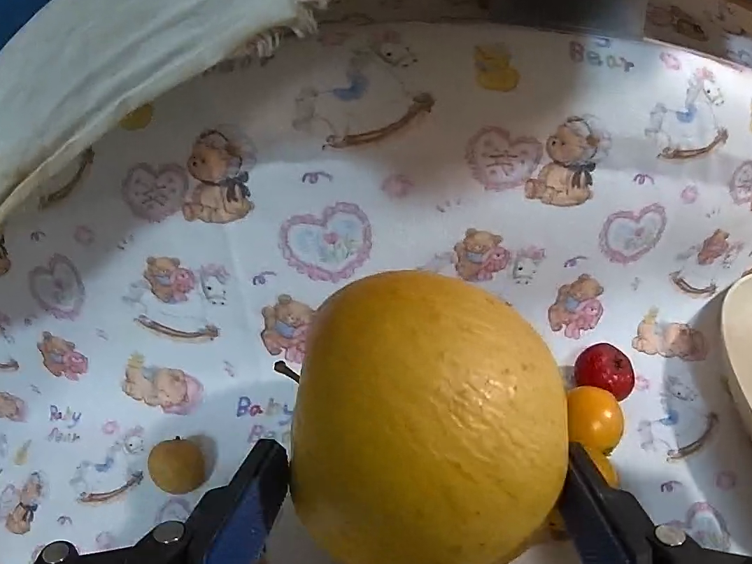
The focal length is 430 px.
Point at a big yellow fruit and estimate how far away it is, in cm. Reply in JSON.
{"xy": [431, 447], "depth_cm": 7.9}
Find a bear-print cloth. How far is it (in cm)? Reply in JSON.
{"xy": [610, 185], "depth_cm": 15.4}
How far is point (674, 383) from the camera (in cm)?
18.3
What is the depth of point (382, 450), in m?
0.08
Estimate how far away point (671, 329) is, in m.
0.20
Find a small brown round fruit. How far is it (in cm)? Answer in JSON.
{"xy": [174, 460], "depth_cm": 14.4}
